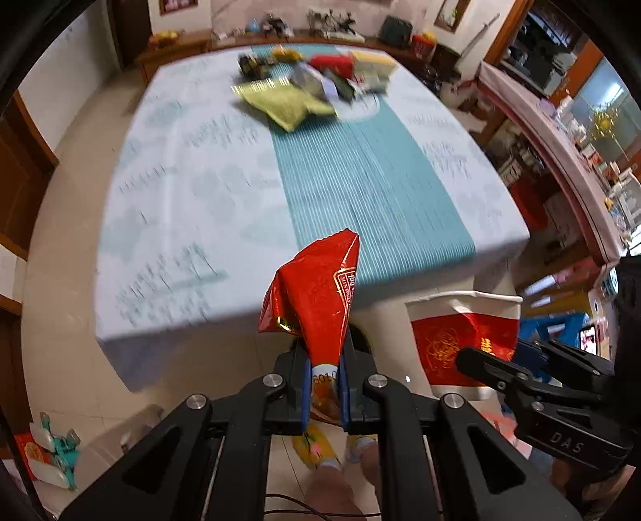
**Question:** Camera-to-point at (378, 89) range?
**Answer:** 377mm.

**Question:** Camera-to-point at (195, 95) range?
**Answer:** 315mm.

**Question:** Camera-to-point at (460, 213) range?
**Answer:** 295mm.

**Question:** Camera-to-point at (261, 206) range?
**Answer:** 250mm.

**Question:** Camera-to-point at (424, 161) range?
**Answer:** 319mm.

